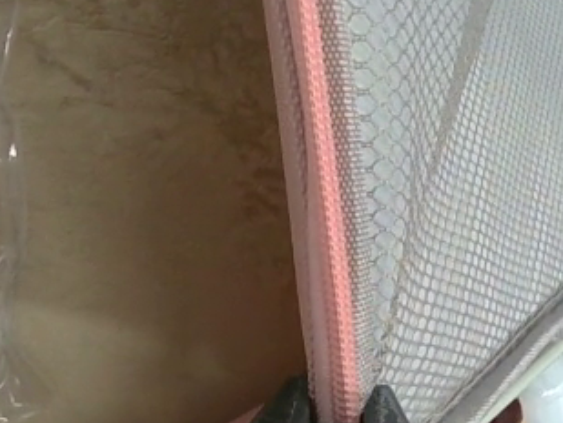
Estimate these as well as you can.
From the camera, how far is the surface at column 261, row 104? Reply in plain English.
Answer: Close to 26.4 cm.
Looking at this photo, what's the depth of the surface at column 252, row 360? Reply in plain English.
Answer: 25.6 cm, roughly.
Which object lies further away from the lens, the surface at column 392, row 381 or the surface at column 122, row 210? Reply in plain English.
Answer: My answer is the surface at column 122, row 210.
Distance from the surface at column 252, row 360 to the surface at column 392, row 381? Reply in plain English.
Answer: Estimated: 11.3 cm.
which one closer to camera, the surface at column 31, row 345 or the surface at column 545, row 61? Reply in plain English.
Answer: The surface at column 31, row 345 is closest.
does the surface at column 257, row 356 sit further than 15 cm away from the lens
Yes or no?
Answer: Yes.
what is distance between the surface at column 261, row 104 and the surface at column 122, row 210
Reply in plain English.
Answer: Estimated: 6.8 cm.
